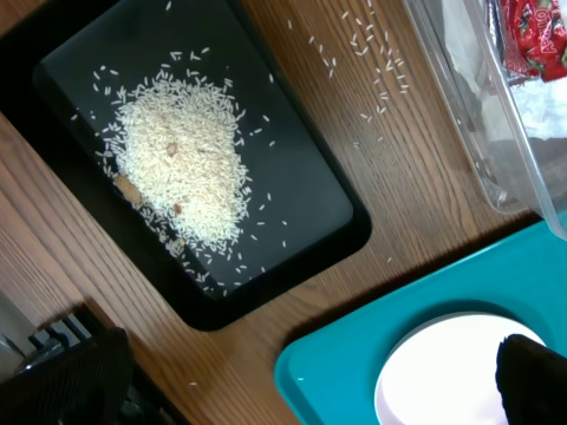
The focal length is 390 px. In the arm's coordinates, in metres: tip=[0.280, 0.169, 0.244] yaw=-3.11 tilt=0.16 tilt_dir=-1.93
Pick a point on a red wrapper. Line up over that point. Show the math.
Red wrapper: pixel (536, 52)
Going straight down, the gripper lands at: (299, 164)
Offset right in the image ≈ 0.171 m
Offset up in the image ≈ 0.091 m
Image right, in the arm's axes = (cos(yaw), sin(yaw)) = (cos(-3.11), sin(-3.11)) = (-1.000, -0.032)
Image up, in the arm's axes = (-sin(yaw), cos(yaw)) = (0.032, -1.000)
Move = offset right · image right + offset up · image up = 0.171 · (-1.000, -0.032) + 0.091 · (0.032, -1.000) = (-0.168, -0.096) m
New position = tip + move = (0.280, 0.169) + (-0.168, -0.096) = (0.112, 0.073) m
Length of the move = √((-0.168)² + (-0.096)²) = 0.193 m
Lined up to begin with (within 0.02 m)? 0.193 ≥ 0.02, so no
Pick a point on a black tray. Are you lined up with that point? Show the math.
Black tray: pixel (80, 34)
Going straight down, the gripper lands at: (299, 164)
Offset right in the image ≈ -0.169 m
Offset up in the image ≈ 0.100 m
Image right, in the arm's axes = (cos(yaw), sin(yaw)) = (cos(-3.11), sin(-3.11)) = (-1.000, -0.032)
Image up, in the arm's axes = (-sin(yaw), cos(yaw)) = (0.032, -1.000)
Move = offset right · image right + offset up · image up = -0.169 · (-1.000, -0.032) + 0.100 · (0.032, -1.000) = (0.172, -0.095) m
New position = tip + move = (0.280, 0.169) + (0.172, -0.095) = (0.452, 0.074) m
Length of the move = √(0.172² + (-0.095)²) = 0.196 m
Lined up (within 0.02 m)? 0.196 ≥ 0.02, so no
